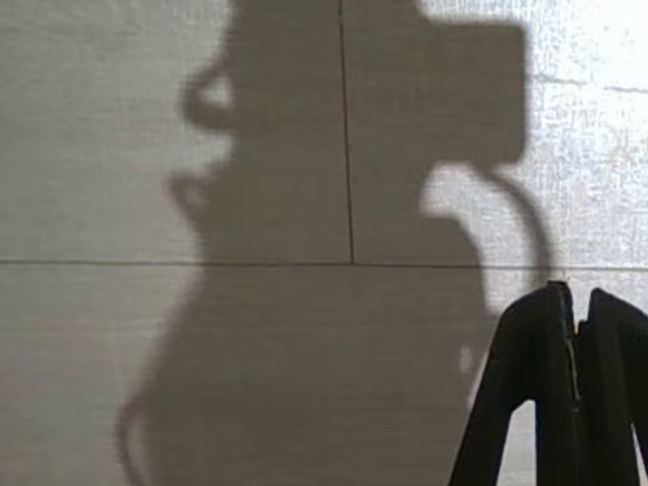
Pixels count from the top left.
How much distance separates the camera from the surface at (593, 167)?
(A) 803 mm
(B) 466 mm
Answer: B
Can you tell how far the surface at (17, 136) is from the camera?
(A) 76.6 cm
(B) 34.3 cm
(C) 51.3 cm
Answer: C
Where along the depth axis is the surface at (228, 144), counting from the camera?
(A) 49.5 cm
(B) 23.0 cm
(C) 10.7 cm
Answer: A
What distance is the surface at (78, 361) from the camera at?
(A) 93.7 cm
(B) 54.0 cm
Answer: B
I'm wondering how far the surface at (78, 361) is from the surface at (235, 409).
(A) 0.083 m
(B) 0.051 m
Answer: A
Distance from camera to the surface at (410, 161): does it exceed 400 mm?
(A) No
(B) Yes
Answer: B
